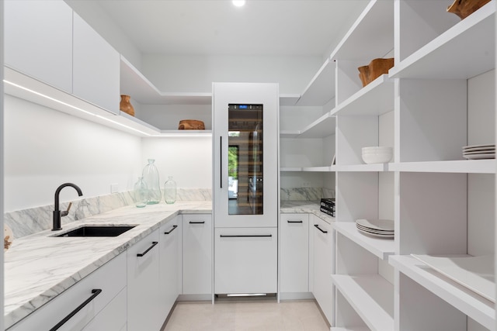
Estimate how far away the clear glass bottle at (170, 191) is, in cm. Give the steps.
Opposite edges: (170, 176), (170, 204)
Actual span ≈ 31.5 cm
Apparent span = 204 - 176 = 28 px
Focal length ≈ 240 px
Depth = focal length × actual span / apparent span = 240 × 31.5 / 28 = 270.0 cm
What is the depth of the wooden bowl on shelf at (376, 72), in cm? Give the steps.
Opposite edges: (359, 78), (394, 59)
Actual span ≈ 21.7 cm
Apparent span = √((394 - 359)² + (78 - 59)²) = 40 px
Depth = focal length × actual span / apparent span = 240 × 21.7 / 40 = 130.2 cm
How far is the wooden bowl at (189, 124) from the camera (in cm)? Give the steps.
Opposite edges: (178, 124), (204, 124)
Actual span ≈ 29.5 cm
Apparent span = 204 - 178 = 26 px
Depth = focal length × actual span / apparent span = 240 × 29.5 / 26 = 272.3 cm
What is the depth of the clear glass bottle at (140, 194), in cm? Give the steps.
Opposite edges: (140, 176), (140, 207)
Actual span ≈ 33.4 cm
Apparent span = 207 - 176 = 31 px
Depth = focal length × actual span / apparent span = 240 × 33.4 / 31 = 258.6 cm
